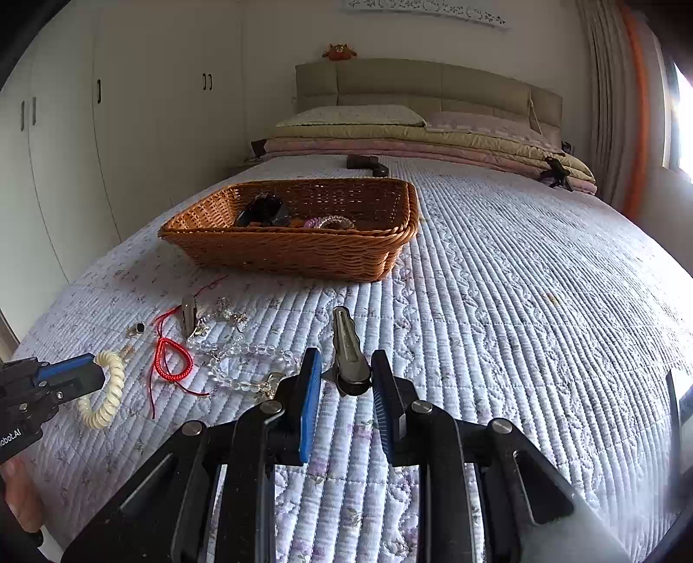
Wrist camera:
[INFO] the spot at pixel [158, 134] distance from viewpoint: 38.5 in
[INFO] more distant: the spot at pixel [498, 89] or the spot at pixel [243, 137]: the spot at pixel [243, 137]
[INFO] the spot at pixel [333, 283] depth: 10.2 in
